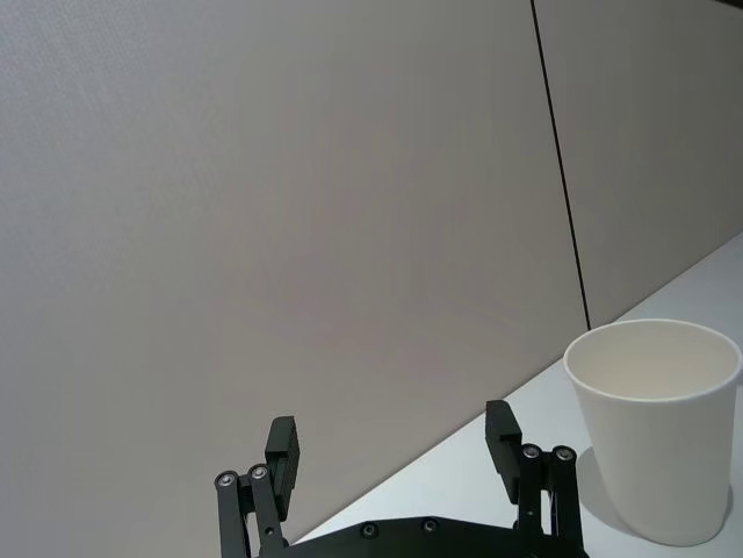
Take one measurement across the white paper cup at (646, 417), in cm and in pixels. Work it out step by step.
Actual size ≈ 13.7 cm
Opposite edges: (635, 533), (657, 319)
Size in the image = √((657 - 635)² + (533 - 319)²) = 215 px
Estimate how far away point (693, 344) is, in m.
0.280
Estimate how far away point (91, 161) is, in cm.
25.8
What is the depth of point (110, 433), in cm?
27.6
